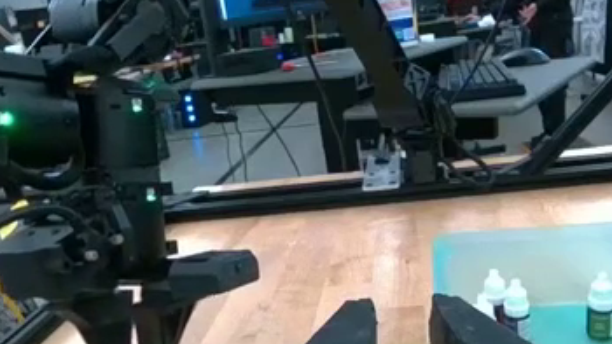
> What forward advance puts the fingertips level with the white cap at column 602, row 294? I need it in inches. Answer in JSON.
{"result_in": 10.1}
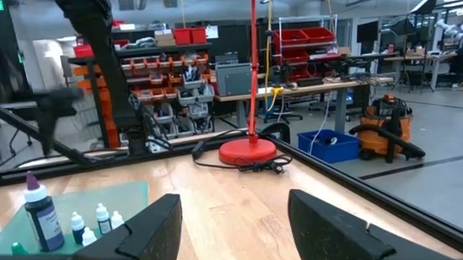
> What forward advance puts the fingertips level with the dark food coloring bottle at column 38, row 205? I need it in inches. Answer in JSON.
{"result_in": 8.6}
